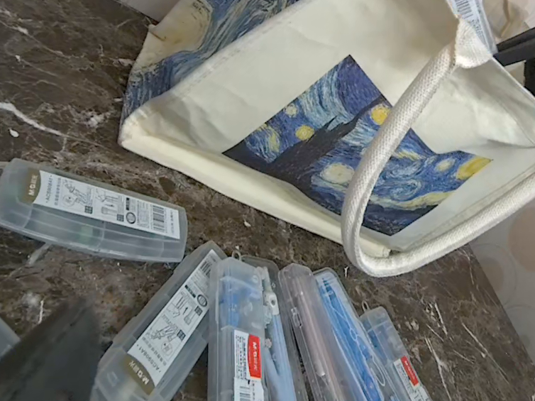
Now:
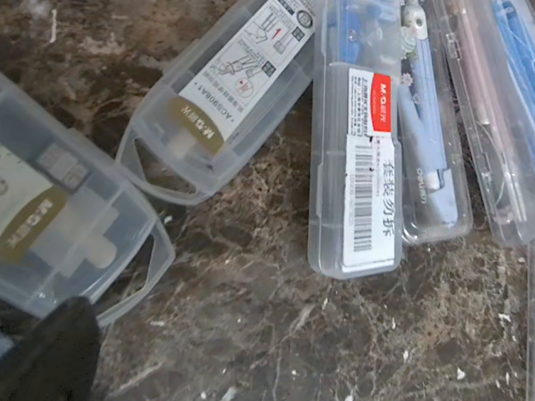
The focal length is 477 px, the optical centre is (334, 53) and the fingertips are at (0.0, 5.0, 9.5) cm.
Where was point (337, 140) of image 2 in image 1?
[227, 383]
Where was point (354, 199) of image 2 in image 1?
out of view
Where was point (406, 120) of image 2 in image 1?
[269, 373]
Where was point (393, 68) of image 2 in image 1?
[260, 332]
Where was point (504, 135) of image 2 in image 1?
[336, 386]
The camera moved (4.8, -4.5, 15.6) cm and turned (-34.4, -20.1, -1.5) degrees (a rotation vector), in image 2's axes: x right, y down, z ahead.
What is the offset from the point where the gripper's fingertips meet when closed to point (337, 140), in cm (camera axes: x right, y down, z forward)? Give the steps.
Match in image 1: (227, 383)
Lens distortion: small, but non-square pixels can throw off triangulation
Estimated depth ≈ 19.4 cm
Right of the camera ≈ 0.1 cm
Down from the camera ≈ 3.3 cm
From the fingertips = (right, down, depth) - fingertips = (0.1, 3.3, 19.4) - (0.0, 5.0, 9.5) = (0.1, -1.7, 9.9) cm
If I closed now, would that point be between the fingertips? no
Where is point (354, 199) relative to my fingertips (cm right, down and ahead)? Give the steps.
Match in image 1: out of view, so can't triangulate
Estimated depth ≈ 19.1 cm
Right of the camera ≈ 0.8 cm
Down from the camera ≈ 5.5 cm
From the fingertips = (right, down, depth) - fingertips = (0.8, 5.5, 19.1) - (0.0, 5.0, 9.5) = (0.8, 0.5, 9.6) cm
If I closed now, would that point be between the fingertips? no
